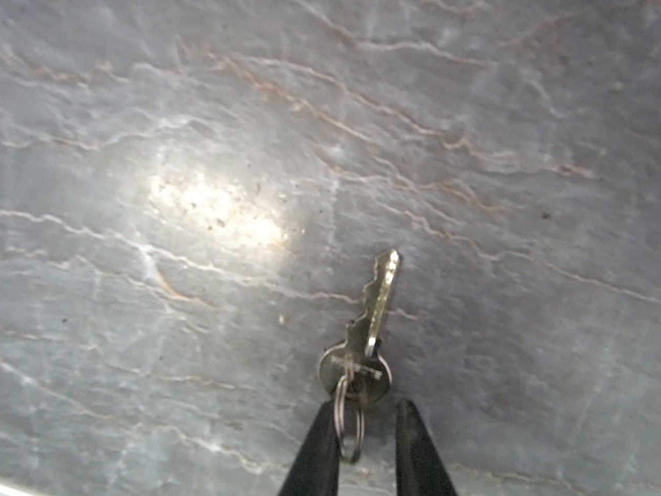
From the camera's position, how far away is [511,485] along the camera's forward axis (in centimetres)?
10.5

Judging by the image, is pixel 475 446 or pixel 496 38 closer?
pixel 496 38

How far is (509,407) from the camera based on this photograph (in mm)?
96

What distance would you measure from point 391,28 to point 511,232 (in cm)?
5.1

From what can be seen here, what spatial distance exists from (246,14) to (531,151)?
0.068 meters

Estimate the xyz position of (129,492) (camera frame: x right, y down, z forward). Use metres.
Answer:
(-0.062, 0.071, 0.122)

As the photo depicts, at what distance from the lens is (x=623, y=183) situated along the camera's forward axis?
0.238 ft

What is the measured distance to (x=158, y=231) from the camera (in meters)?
0.091

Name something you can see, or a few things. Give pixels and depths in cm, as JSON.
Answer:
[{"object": "tabletop", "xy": [213, 207], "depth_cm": 8.7}, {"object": "small silver key", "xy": [380, 300], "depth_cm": 8.9}]

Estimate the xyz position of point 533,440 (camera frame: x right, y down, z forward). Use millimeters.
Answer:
(59, 51, 98)

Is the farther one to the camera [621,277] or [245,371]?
[245,371]

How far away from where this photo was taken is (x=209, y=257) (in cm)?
9.2

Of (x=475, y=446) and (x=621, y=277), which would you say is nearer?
(x=621, y=277)

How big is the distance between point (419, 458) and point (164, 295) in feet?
0.235

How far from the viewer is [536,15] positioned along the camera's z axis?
0.065 metres

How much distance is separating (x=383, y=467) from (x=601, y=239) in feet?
0.278

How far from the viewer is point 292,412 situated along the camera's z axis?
0.105m

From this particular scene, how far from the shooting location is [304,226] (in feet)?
0.282
